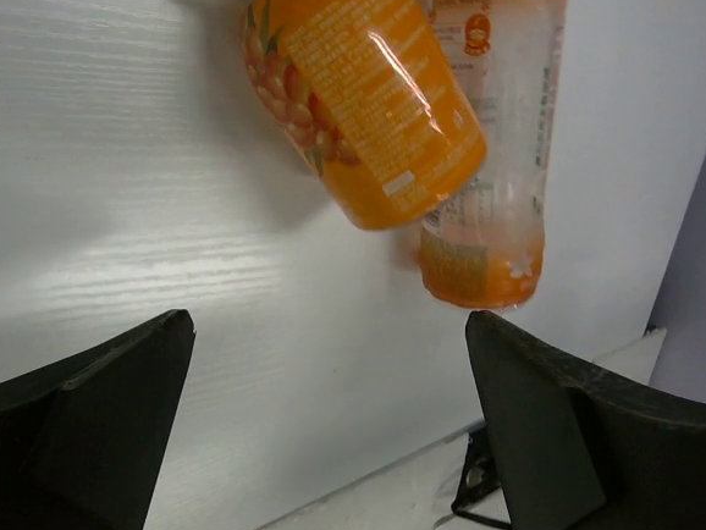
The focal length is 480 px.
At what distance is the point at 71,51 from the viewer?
14.8 cm

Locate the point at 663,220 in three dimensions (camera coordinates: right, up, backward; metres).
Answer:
(0.323, 0.046, -0.495)

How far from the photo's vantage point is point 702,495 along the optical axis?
2.18 inches

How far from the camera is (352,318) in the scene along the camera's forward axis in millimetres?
263

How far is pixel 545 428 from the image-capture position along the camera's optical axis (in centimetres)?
9.1

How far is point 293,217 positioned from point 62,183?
0.305ft

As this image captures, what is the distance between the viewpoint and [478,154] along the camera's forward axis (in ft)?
0.569

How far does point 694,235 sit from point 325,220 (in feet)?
1.801

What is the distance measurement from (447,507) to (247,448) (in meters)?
0.240

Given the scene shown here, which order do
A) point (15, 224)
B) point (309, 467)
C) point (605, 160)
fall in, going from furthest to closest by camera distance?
point (605, 160) → point (309, 467) → point (15, 224)

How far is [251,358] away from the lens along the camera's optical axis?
23.0 cm

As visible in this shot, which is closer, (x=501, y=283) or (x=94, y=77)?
(x=94, y=77)

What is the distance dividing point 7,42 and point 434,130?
5.22 inches

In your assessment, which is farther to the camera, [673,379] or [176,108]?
[673,379]

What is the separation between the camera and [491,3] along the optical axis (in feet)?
0.621

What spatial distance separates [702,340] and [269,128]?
0.625m

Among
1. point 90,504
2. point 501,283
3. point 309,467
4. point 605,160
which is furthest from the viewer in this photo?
point 605,160

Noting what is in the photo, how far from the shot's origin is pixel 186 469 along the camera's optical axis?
22.9 cm

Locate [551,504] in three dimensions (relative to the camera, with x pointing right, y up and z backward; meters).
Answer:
(0.037, -0.045, -0.089)

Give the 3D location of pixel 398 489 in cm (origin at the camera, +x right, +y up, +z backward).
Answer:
(3.4, -16.5, -34.9)

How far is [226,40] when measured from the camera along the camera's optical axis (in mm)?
175

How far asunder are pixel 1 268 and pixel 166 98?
80 mm

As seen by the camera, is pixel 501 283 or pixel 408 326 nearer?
pixel 501 283
